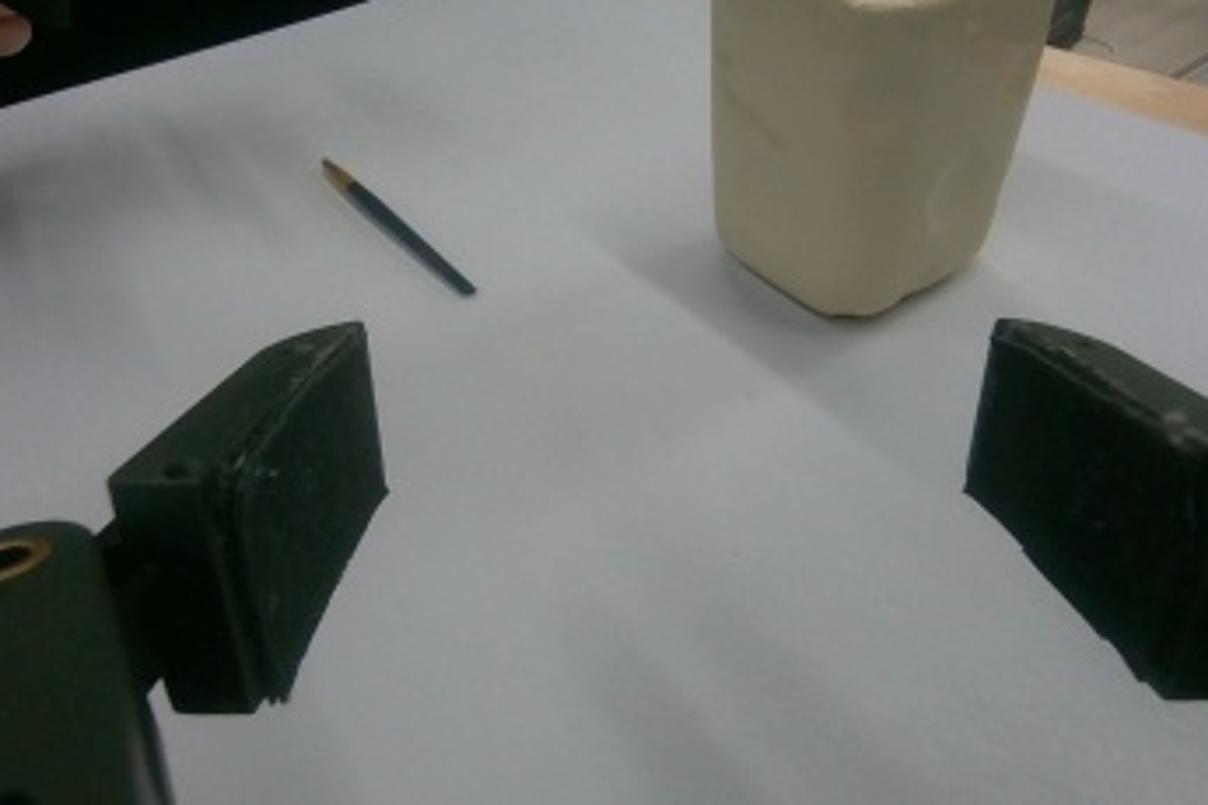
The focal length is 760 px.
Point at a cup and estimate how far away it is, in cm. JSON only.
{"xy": [873, 57], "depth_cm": 19.9}
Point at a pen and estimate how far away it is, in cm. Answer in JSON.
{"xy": [341, 180], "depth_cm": 36.0}
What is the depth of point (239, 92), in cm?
46.3
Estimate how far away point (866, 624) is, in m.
0.184
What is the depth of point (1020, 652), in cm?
17.5
